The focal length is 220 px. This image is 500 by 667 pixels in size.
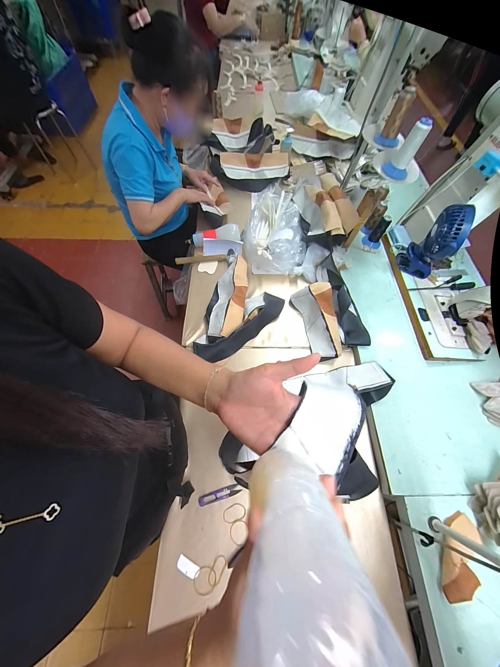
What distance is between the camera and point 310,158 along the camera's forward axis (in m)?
1.035

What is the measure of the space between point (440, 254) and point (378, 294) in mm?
189

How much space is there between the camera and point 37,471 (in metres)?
0.162

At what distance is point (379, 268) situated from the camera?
0.806m

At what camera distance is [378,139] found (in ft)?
2.202

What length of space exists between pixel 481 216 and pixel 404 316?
0.365 metres

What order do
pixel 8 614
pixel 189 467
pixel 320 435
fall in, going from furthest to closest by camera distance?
pixel 189 467
pixel 320 435
pixel 8 614

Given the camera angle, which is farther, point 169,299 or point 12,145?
point 12,145

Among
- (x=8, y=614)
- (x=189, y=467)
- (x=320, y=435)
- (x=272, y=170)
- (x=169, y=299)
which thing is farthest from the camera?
(x=169, y=299)

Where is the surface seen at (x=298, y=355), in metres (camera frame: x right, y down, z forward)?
(0.154, 0.069, 0.700)

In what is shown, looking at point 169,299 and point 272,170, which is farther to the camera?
point 169,299

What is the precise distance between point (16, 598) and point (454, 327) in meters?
0.978

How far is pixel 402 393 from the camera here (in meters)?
0.621

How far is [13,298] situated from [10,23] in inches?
93.69

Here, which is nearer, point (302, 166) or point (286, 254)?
point (286, 254)

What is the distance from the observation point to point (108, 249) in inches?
71.42

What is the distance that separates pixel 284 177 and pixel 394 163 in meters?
0.520

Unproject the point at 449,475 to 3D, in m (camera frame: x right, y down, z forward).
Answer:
(0.488, 0.348, 0.543)

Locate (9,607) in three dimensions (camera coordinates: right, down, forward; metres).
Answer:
(-0.150, 0.171, 0.138)

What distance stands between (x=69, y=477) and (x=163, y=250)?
3.304 ft

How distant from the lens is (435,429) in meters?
0.587

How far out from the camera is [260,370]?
9.52 inches

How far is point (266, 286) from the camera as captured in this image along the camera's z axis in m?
0.789
